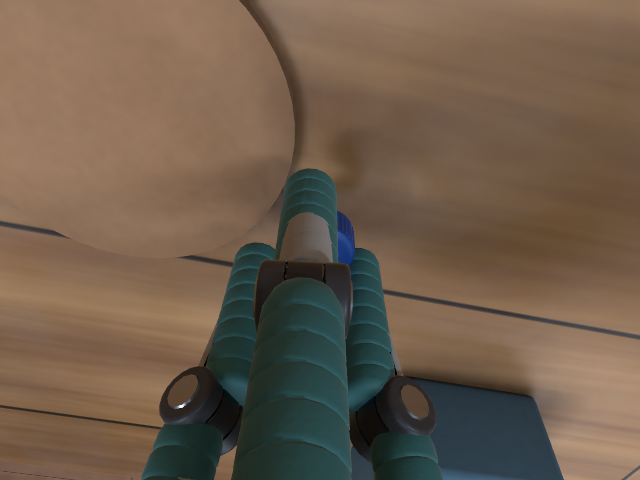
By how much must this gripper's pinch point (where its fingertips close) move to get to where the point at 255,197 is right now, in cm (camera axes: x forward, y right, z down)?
(2.2, -1.7, -2.0)

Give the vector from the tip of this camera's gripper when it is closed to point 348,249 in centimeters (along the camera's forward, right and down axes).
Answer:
(-0.1, 1.1, -0.4)

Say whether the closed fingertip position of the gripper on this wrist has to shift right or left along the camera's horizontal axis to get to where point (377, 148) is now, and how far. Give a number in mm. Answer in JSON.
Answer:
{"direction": "right", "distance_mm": 21}

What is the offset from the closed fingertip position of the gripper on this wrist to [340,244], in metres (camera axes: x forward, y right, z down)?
(-0.002, 0.009, -0.006)

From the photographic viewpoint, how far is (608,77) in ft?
0.44

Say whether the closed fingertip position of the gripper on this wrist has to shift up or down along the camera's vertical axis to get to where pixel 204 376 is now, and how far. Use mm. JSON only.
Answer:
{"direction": "down", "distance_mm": 23}

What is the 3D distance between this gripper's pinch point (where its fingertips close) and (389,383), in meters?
0.04

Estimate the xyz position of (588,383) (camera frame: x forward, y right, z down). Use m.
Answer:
(0.218, 0.119, 0.064)

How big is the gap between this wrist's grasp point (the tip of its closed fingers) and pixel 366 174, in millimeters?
39

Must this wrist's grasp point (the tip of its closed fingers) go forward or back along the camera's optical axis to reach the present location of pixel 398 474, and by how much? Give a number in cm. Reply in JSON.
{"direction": "back", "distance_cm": 3.7}

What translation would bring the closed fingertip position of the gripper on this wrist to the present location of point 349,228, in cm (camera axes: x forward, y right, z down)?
(0.2, 1.2, -1.0)

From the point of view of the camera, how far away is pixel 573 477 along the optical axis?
0.27 metres

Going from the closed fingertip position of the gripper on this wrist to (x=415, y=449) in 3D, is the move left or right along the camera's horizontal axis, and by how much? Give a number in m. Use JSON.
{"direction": "right", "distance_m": 0.023}

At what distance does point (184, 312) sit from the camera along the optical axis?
196 mm

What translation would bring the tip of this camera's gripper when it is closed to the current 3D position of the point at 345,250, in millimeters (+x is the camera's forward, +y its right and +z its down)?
(-1, 10, -4)

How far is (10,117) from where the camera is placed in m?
0.14

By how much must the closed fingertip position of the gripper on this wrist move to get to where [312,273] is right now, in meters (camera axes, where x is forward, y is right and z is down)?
(-0.049, 0.002, -0.001)
